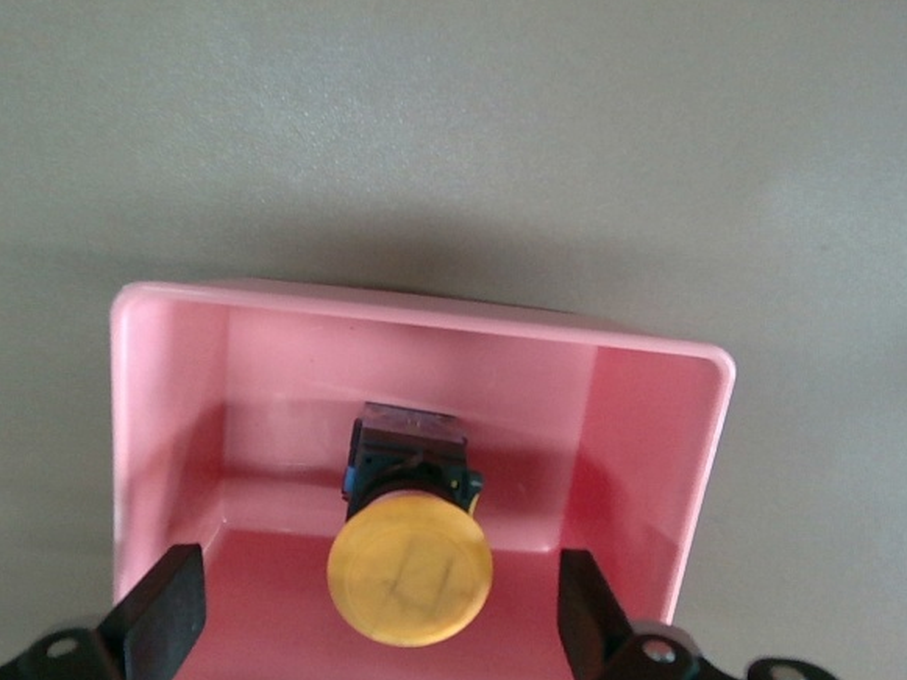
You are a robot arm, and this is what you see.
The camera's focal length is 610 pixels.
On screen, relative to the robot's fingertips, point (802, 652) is lower.
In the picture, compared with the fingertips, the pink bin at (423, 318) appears higher.
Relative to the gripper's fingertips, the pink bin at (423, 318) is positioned 1cm right, 7cm up and 2cm back.
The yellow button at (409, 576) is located 3cm from the end effector's fingertips.
